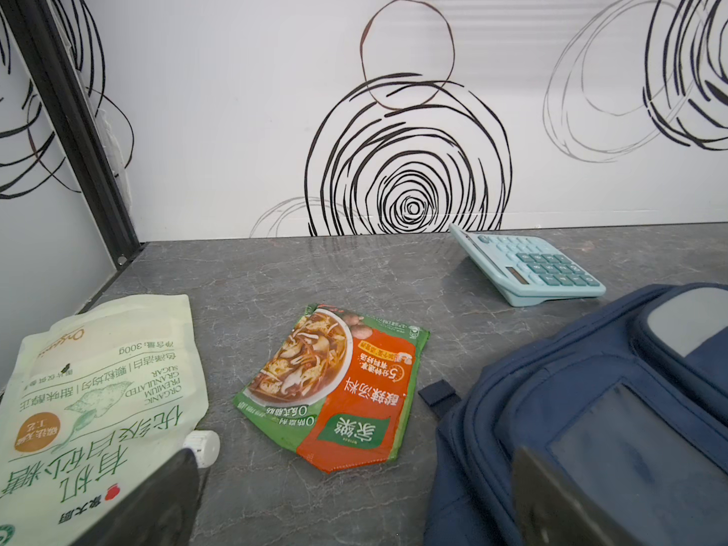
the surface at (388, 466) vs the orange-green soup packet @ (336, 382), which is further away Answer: the orange-green soup packet @ (336, 382)
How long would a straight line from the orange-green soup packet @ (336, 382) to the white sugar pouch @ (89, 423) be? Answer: ~18.0cm
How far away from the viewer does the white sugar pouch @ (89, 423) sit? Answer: ~23.5cm
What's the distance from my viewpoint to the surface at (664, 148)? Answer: ~50.9cm
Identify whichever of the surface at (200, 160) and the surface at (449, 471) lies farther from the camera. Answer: the surface at (200, 160)
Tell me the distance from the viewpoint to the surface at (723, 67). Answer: ~46.1cm
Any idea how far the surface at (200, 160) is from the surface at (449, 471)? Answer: ~47.4cm
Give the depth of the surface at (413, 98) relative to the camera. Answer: ~45.7cm
